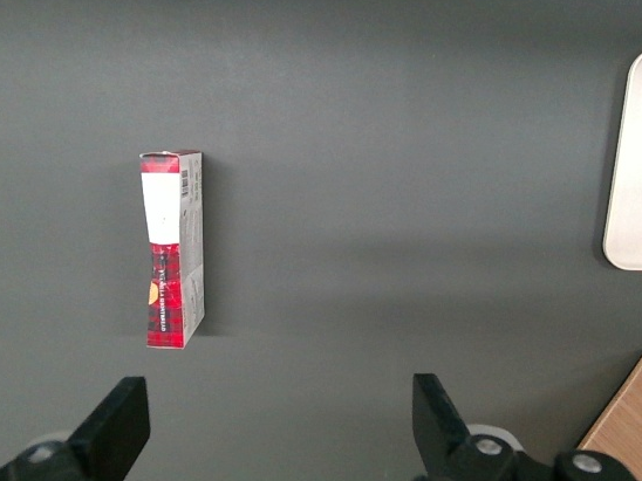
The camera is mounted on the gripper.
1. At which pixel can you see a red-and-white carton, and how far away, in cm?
(173, 247), 44 centimeters
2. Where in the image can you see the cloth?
This photo doesn't show any cloth.
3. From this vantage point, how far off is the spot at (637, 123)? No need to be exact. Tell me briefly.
Roughly 52 centimeters.
